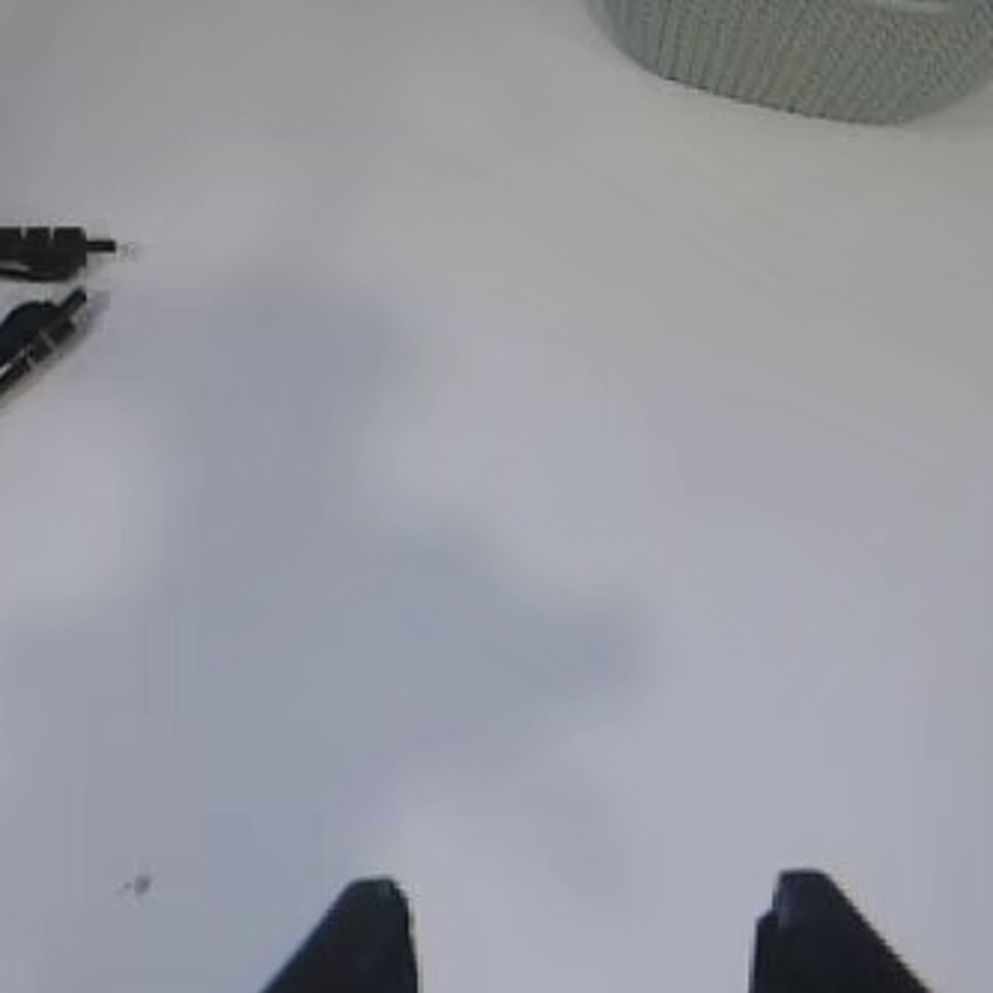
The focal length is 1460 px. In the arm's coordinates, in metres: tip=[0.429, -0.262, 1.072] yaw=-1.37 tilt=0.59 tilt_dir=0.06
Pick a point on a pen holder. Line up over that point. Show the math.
Pen holder: pixel (744, 28)
Where the gripper would land: (460, 860)
Gap right in the picture ≈ 0.080 m
Gap up in the picture ≈ 0.240 m
Picture right, in the arm's axes = (cos(yaw), sin(yaw)) = (cos(-1.37), sin(-1.37)) = (0.199, -0.980)
Picture up, in the arm's axes = (-sin(yaw), cos(yaw)) = (0.980, 0.199)
Move = gap right × picture right + gap up × picture up = 0.080 × (0.199, -0.980) + 0.240 × (0.980, 0.199) = (0.251, -0.031) m
Goal = tip + move = (0.429, -0.262) + (0.251, -0.031) = (0.680, -0.293) m
Distance to move = √(0.251² + (-0.031)²) = 0.253 m
Lined up before the move (within 0.02 m)? 0.253 ≥ 0.02, so no
